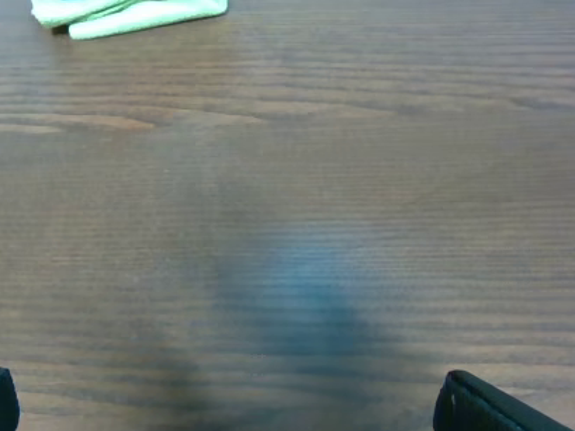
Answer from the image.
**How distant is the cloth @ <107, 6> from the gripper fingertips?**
~34cm

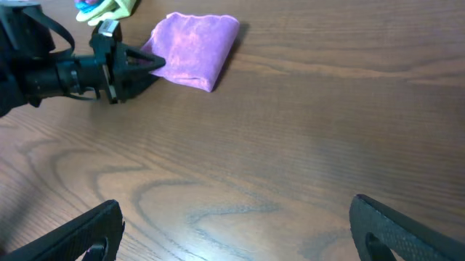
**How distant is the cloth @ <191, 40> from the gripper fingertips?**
~36cm

